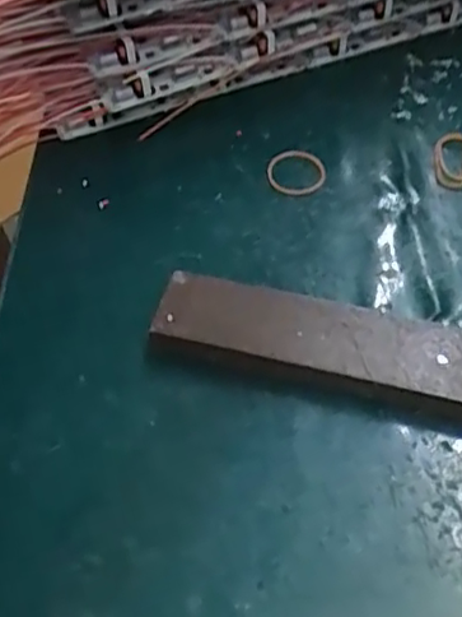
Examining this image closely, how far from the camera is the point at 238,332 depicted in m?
0.301

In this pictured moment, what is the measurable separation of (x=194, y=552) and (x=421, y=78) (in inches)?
11.21

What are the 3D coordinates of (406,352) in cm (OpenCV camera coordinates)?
(6.9, 1.7, 29.1)

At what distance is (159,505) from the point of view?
275 millimetres

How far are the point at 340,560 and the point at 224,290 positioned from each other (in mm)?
119

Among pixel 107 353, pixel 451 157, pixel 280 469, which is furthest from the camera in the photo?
pixel 451 157

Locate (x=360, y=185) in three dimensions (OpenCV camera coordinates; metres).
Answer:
(0.064, -0.061, 0.363)

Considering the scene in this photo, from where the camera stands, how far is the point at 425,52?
420mm

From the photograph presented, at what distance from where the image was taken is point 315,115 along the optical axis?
39.5cm

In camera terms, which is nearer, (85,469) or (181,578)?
(181,578)

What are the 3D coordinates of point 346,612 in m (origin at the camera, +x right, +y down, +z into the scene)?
(0.040, 0.105, 0.253)

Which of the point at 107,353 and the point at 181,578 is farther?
the point at 107,353

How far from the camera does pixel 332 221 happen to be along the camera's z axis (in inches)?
13.85

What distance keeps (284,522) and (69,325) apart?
5.04 inches

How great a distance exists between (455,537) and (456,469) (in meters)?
0.026

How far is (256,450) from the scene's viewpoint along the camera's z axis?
0.286 meters

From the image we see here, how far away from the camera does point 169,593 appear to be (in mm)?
256

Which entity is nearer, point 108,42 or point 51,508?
point 51,508

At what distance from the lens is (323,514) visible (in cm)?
27.1

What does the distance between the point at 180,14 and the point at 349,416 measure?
21.9 centimetres

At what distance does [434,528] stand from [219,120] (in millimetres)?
236

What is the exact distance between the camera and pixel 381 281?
33.0cm

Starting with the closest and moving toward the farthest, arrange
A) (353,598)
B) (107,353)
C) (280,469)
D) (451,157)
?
(353,598) < (280,469) < (107,353) < (451,157)
